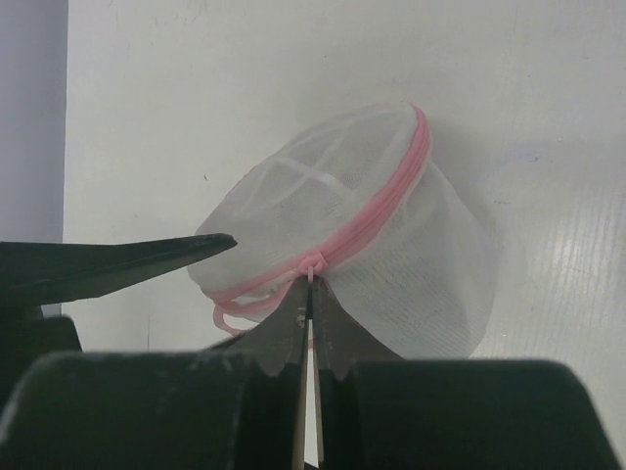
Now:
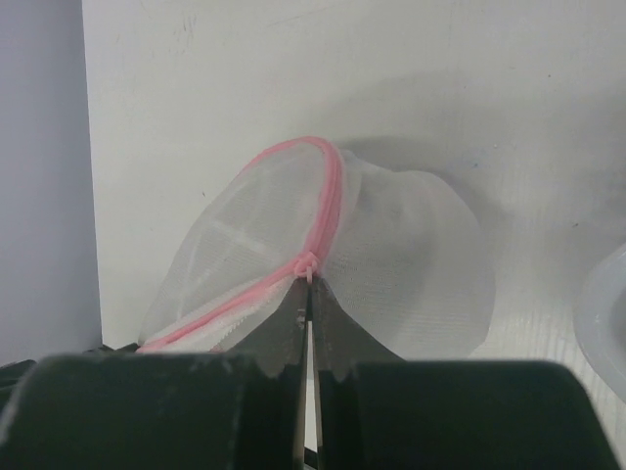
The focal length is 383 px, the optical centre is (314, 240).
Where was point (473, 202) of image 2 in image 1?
[530, 198]
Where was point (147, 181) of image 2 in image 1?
[135, 161]
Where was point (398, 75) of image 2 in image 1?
[452, 59]
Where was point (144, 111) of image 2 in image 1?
[138, 83]
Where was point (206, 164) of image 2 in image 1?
[212, 145]
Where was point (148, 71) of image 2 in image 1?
[147, 40]
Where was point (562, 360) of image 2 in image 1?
[623, 370]
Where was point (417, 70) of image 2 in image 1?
[474, 54]
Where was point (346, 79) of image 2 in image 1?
[390, 60]
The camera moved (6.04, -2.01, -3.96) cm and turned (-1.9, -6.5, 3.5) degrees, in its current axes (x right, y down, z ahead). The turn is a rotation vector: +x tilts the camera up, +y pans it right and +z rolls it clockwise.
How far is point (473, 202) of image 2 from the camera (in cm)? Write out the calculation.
In image 1: (530, 198)
Lens distortion: small
Without the rotation = (530, 198) rotated by (1.9, 6.5, -3.5) degrees = (589, 166)
Shift in x = 589 - 473 = 116 px
Pixels from centre = 589 - 314 = 275 px
Depth = (focal length * move right - pixels from centre * move ahead) / shift = (383 * 6.04 - 275 * (-3.96)) / 116 = (2313.32 - (-1089)) / 116 = 3402.32 / 116 = 29.3 cm
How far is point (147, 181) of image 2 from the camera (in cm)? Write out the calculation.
In image 1: (135, 161)
Lens distortion: small
Without the rotation = (135, 161) rotated by (1.9, 6.5, -3.5) degrees = (180, 161)
Shift in x = 180 - 147 = 33 px
Pixels from centre = 180 - 314 = -134 px
Depth = (focal length * move right - pixels from centre * move ahead) / shift = (383 * 6.04 - (-134) * (-3.96)) / 33 = (2313.32 - 530.64) / 33 = 1782.68 / 33 = 54.0 cm
